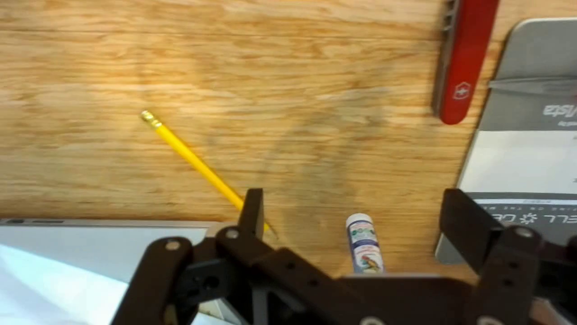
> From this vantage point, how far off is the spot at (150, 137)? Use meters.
0.240 meters
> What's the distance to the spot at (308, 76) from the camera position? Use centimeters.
21.2 centimeters
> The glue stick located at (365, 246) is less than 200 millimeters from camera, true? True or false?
False
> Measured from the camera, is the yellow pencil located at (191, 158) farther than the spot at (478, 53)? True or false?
True
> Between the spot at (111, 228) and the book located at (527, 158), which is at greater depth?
The spot at (111, 228)
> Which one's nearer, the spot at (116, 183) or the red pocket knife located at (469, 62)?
The red pocket knife located at (469, 62)
